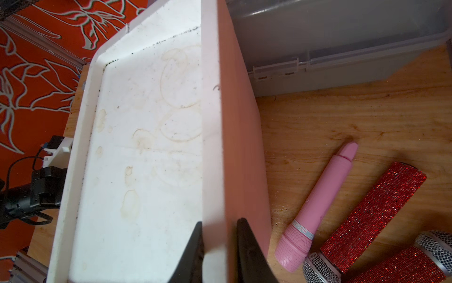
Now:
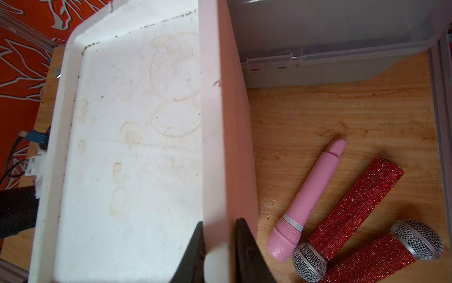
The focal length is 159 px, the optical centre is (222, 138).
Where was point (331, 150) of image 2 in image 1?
[342, 153]
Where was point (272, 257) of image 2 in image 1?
[281, 266]
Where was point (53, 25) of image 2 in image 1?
[83, 46]
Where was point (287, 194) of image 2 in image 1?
[296, 200]
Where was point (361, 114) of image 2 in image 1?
[374, 116]
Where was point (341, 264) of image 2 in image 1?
[357, 279]
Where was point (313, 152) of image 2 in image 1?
[323, 156]
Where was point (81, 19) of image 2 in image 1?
[106, 39]
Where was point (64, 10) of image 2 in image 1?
[93, 33]
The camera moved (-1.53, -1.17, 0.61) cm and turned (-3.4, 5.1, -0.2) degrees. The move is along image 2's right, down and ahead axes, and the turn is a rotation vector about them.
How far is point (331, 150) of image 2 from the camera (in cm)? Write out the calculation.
In image 1: (342, 153)
Lens distortion: small
Corrected for the turn = (342, 153) rotated by (3.4, -5.1, 0.2) degrees = (321, 143)
Shift in x = 321 − 331 = -10 px
Pixels from centre = 321 − 222 = 99 px
Depth = (focal length × move right − pixels from centre × move ahead) ÷ shift = (159 × (-1.53) − 99 × 0.61) ÷ (-10) = (-243.27 − 60.39) ÷ (-10) = -303.66 ÷ (-10) = 30.4 cm
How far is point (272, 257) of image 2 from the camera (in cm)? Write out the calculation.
In image 1: (281, 266)
Lens distortion: small, but non-square pixels can throw off triangulation
Depth ≈ 31.1 cm
